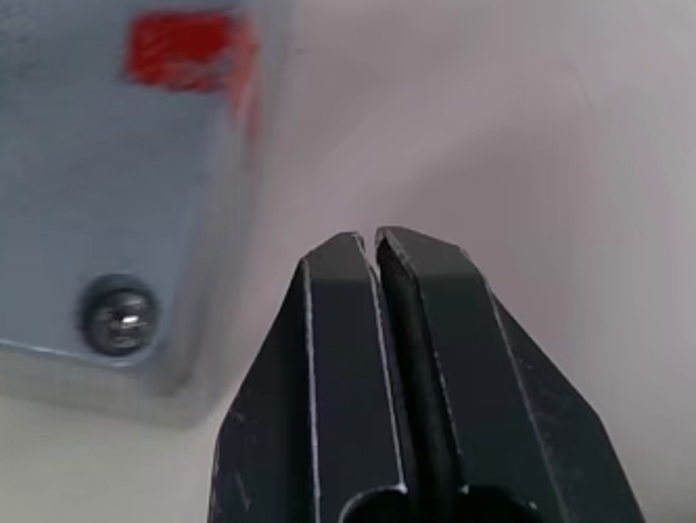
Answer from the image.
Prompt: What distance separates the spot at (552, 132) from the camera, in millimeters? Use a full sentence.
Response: The z-distance from the camera to the spot at (552, 132) is 153 millimeters.

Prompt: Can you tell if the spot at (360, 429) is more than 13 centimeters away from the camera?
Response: no

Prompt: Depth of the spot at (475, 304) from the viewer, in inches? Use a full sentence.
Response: The spot at (475, 304) is at a depth of 3.0 inches.

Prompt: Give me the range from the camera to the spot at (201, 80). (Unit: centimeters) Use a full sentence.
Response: The spot at (201, 80) sits 9.2 centimeters from the camera.

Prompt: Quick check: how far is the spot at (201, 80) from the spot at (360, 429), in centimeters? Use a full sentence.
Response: Measured in 3D, the distance from the spot at (201, 80) to the spot at (360, 429) is 4.7 centimeters.

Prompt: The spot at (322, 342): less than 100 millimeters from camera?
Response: yes

